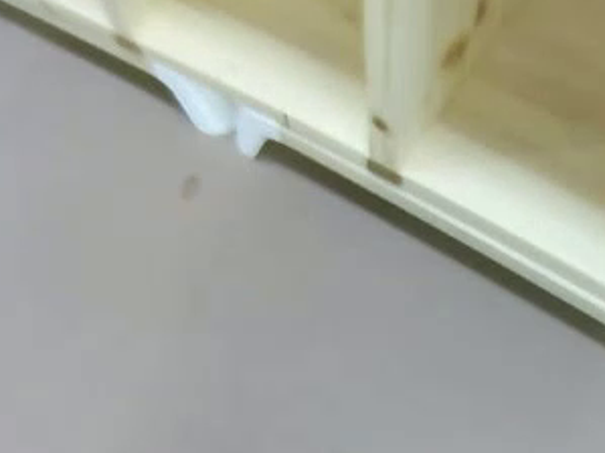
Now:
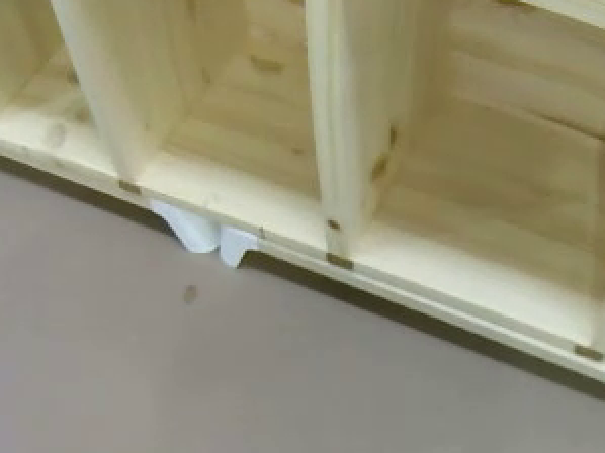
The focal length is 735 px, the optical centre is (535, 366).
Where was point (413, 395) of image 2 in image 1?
[459, 359]
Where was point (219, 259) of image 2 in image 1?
[234, 146]
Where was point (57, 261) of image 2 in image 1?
[35, 128]
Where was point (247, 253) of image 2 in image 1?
[268, 144]
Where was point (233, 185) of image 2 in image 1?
[257, 51]
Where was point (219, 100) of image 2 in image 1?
out of view
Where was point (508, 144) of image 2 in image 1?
out of view
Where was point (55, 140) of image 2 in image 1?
out of view
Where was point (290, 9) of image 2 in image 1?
out of view
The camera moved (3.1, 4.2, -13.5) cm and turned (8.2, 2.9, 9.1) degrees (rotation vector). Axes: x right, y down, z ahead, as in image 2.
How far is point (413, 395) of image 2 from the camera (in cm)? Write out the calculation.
Same point in image 1: (459, 359)
Lens distortion: small
With the camera's turn undone = (459, 359) rotated by (-8.2, -2.9, -9.1) degrees = (429, 480)
Disparity in y = 480 - 395 = 85 px
Pixels from centre = 480 - 366 = 114 px
Depth = (focal length * move down - pixels from centre * move ahead) / disparity = (735 * 4.2 - 114 * (-13.5)) / 85 = (3087 - (-1539)) / 85 = 4626 / 85 = 54.4 cm
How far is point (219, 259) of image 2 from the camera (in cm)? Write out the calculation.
Same point in image 1: (234, 146)
Lens distortion: too large to triangulate
Depth by eye ≈ 55.6 cm
